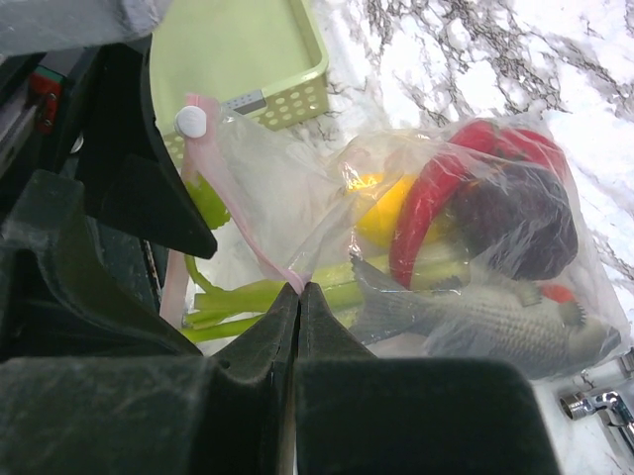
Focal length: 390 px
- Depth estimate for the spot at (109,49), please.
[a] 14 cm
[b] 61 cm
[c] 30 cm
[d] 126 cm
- [a]
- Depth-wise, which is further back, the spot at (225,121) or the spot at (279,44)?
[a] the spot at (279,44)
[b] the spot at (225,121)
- [a]
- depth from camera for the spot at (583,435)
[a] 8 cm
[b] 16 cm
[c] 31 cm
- [c]
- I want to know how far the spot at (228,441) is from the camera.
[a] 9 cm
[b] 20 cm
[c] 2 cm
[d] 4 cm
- [d]
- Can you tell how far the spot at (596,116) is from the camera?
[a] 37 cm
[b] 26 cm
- [a]
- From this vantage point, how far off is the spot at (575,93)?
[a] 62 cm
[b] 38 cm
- [b]
